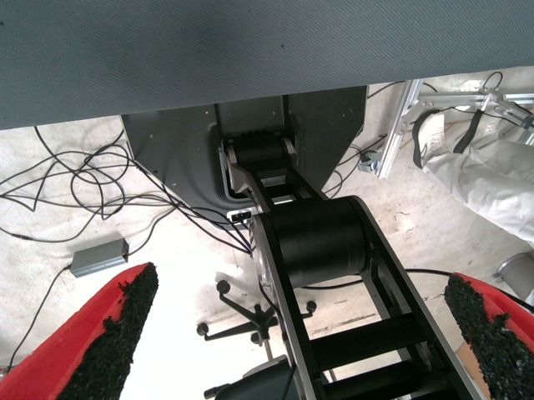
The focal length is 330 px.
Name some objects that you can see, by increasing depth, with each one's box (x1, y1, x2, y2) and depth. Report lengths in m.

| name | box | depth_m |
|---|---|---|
| aluminum frame | [376, 79, 534, 179] | 1.060 |
| grey power adapter | [70, 238, 129, 278] | 1.260 |
| black office chair | [197, 280, 317, 346] | 1.732 |

